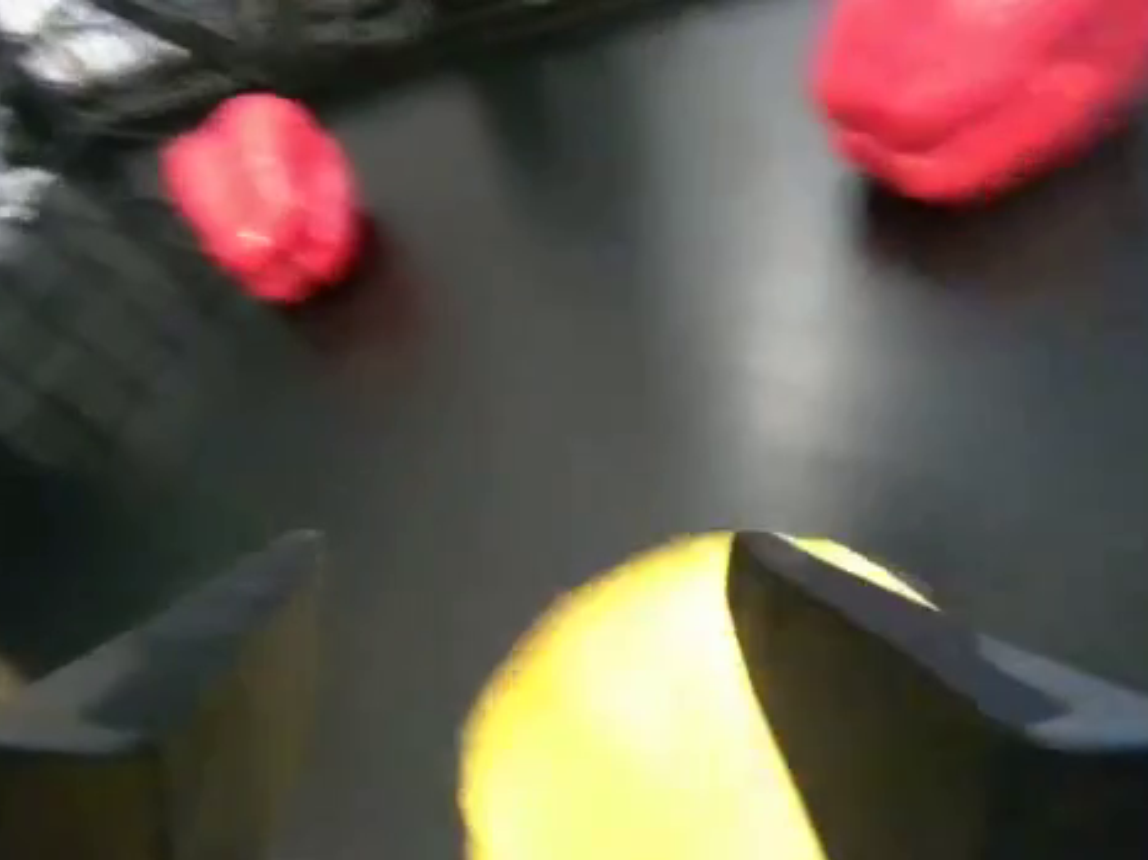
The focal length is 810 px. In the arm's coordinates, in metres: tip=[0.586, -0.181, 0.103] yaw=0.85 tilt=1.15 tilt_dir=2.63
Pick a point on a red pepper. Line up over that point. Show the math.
Red pepper: at (974, 87)
Where the gripper would land: (700, 802)
Offset right in the picture ≈ 0.103 m
Offset up in the picture ≈ 0.130 m
Picture right, in the arm's axes = (cos(yaw), sin(yaw)) = (cos(0.85), sin(0.85)) = (0.660, 0.751)
Picture up, in the arm's axes = (-sin(yaw), cos(yaw)) = (-0.751, 0.660)
Move = offset right × picture right + offset up × picture up = 0.103 × (0.660, 0.751) + 0.130 × (-0.751, 0.660) = (-0.030, 0.163) m
Target = tip + move = (0.586, -0.181) + (-0.030, 0.163) = (0.556, -0.018) m
Distance to move = √((-0.030)² + 0.163²) = 0.166 m
Lined up before moving (within 0.02 m)? 0.166 ≥ 0.02, so no
